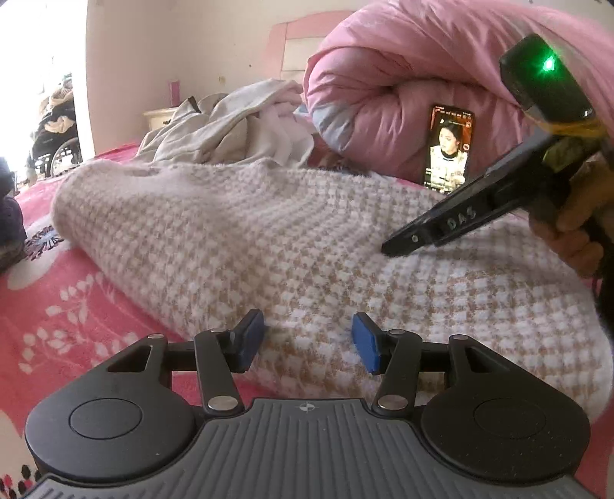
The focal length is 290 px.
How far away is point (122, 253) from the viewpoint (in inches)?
7.89

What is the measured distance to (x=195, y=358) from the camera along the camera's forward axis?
82 mm

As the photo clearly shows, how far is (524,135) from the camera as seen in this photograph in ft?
1.097

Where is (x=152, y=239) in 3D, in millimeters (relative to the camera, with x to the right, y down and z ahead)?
(-123, -11, 202)

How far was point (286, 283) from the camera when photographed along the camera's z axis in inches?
7.45

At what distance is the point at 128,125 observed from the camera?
1388 mm

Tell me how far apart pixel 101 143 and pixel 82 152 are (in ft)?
0.846

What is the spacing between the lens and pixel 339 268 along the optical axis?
200 millimetres

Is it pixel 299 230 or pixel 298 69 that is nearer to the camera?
pixel 299 230

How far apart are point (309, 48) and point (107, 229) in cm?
139.7

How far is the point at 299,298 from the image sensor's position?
0.586 feet

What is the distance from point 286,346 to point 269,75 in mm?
1569

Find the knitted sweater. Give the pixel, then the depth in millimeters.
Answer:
(238, 230), 225 millimeters

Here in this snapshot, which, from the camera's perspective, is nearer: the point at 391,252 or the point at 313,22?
the point at 391,252

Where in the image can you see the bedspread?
[58,307]

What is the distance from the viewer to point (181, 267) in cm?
18.4

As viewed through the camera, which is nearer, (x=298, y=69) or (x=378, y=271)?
(x=378, y=271)

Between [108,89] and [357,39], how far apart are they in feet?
5.343

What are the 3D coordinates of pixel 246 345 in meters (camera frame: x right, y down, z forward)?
(-0.024, 0.036, 0.106)
